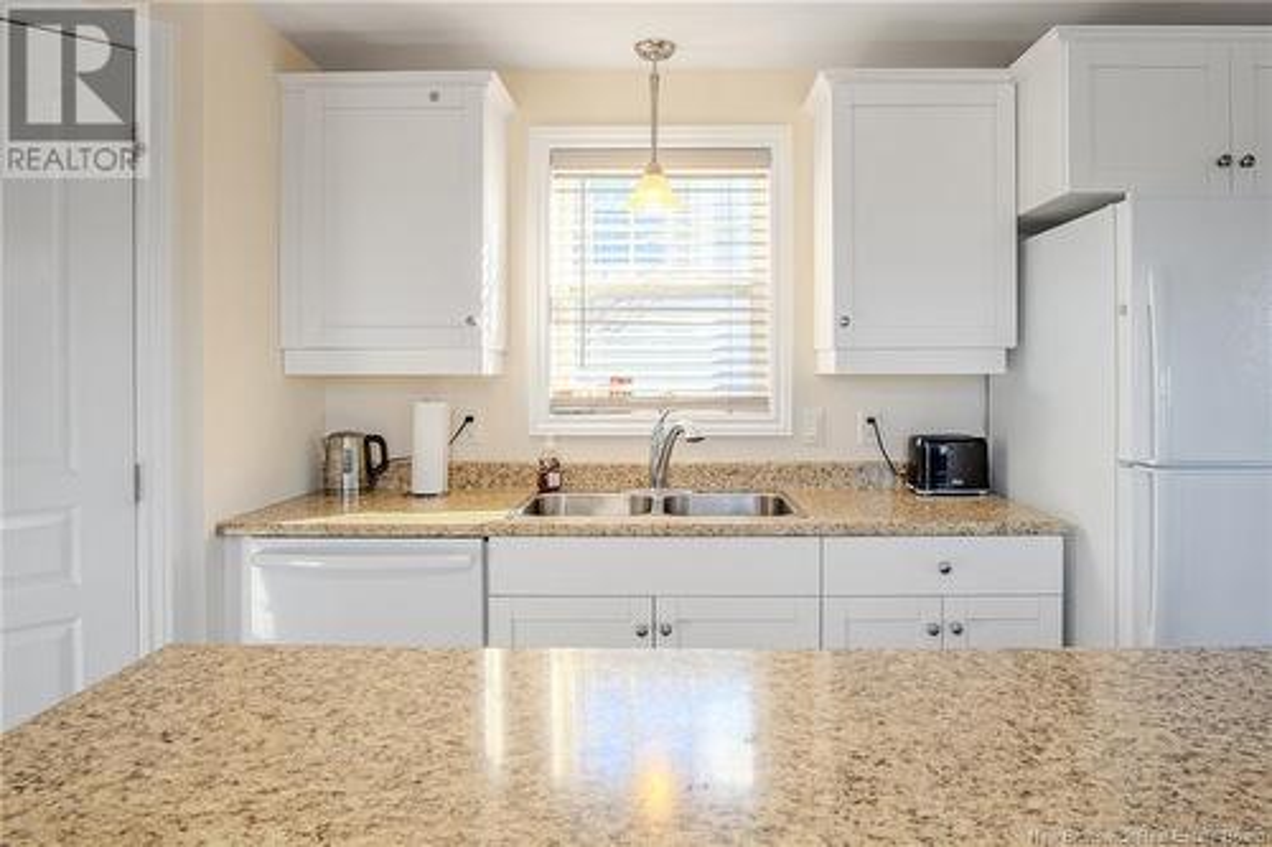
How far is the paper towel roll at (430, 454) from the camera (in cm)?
278.7
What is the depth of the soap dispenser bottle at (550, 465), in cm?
289.8
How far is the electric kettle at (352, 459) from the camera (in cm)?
284.6
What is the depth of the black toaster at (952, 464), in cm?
275.4
